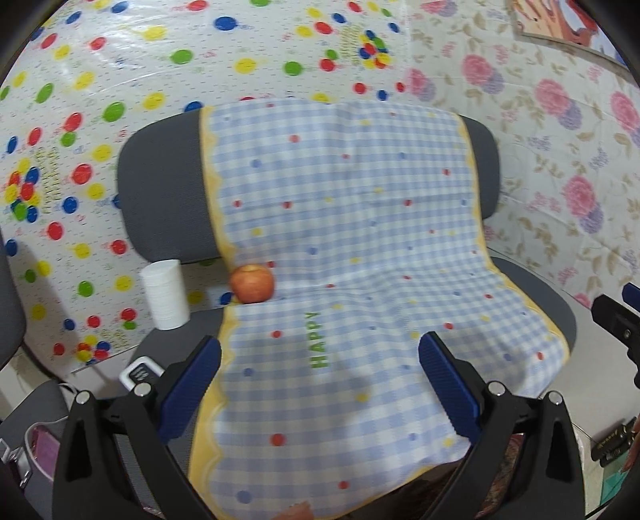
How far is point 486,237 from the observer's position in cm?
67.1

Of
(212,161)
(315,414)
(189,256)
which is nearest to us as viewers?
(315,414)

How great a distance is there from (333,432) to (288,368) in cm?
10.8

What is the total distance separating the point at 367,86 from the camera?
58.6 centimetres

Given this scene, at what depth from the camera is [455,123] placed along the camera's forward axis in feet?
1.463

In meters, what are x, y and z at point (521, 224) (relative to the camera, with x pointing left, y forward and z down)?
(-0.606, 0.545, -0.136)

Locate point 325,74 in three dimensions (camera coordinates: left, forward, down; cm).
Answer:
(-1.7, 50.7, -52.4)

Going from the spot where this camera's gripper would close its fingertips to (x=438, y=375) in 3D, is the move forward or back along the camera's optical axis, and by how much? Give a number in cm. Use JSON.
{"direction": "back", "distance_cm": 4.3}

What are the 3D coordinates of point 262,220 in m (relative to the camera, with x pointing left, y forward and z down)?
(0.096, 0.407, -0.085)

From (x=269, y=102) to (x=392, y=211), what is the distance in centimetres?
31.9

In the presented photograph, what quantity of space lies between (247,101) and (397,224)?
383 mm

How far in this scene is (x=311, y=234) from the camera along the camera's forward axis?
1.435 ft

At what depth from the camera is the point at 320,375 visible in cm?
28.7

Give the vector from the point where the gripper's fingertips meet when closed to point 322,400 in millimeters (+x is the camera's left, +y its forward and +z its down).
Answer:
(-4, 126, 115)

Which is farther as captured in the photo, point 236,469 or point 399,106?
point 399,106

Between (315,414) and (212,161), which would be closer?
(315,414)

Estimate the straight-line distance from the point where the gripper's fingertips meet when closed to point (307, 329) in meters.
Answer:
0.236

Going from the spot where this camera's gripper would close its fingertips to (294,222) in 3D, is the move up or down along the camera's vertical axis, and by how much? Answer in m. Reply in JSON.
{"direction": "up", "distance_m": 0.117}

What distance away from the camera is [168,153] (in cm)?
33.2

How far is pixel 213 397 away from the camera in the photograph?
259mm

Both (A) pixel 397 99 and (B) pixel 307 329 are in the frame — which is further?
(A) pixel 397 99

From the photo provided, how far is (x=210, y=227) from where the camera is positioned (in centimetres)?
38.8

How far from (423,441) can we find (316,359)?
6.77 inches

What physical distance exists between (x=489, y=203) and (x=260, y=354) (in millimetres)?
624

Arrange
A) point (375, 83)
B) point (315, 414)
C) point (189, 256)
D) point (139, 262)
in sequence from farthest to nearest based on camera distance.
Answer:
point (375, 83)
point (139, 262)
point (189, 256)
point (315, 414)

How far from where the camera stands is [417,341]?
1.032 feet

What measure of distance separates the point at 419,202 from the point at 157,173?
0.512m
